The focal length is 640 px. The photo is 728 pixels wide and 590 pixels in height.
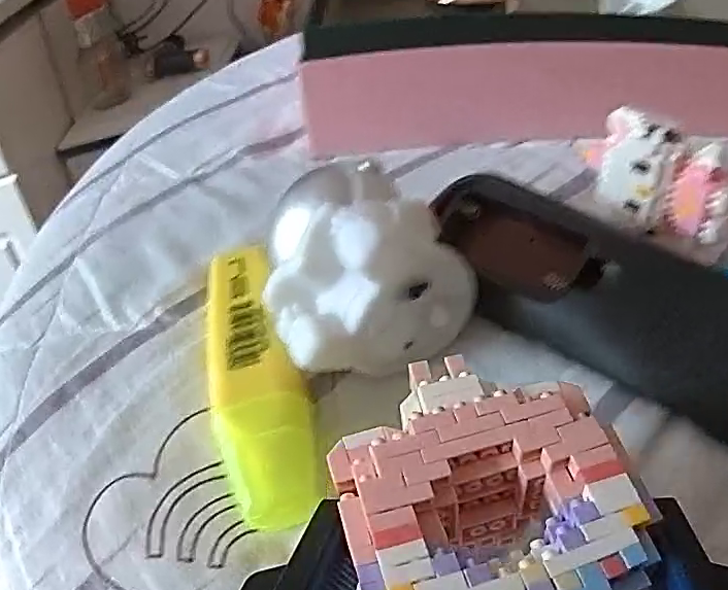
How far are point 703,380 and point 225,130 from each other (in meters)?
0.247

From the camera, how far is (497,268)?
0.183 meters

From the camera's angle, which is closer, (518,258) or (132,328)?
(518,258)

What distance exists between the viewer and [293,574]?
0.092 meters

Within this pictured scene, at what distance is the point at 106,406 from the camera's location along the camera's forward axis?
0.584ft

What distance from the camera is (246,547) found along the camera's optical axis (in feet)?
0.459

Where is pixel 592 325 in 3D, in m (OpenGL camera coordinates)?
(0.060, -0.008, -0.161)

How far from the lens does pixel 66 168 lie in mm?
1063

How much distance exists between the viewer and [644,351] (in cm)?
15.1

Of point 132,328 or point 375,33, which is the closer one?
point 132,328

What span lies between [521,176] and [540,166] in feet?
0.039

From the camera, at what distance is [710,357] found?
142 mm

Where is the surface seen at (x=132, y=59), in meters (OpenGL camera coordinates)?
(-0.506, 0.497, -1.224)

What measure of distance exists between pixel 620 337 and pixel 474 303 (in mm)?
42

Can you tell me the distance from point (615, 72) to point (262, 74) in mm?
204

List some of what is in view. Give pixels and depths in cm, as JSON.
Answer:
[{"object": "pastel brick model", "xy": [498, 528], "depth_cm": 11.0}, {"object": "yellow translucent bar", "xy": [256, 394], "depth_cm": 15.7}]

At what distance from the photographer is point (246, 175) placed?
0.876 feet

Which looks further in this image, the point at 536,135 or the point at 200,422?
the point at 536,135
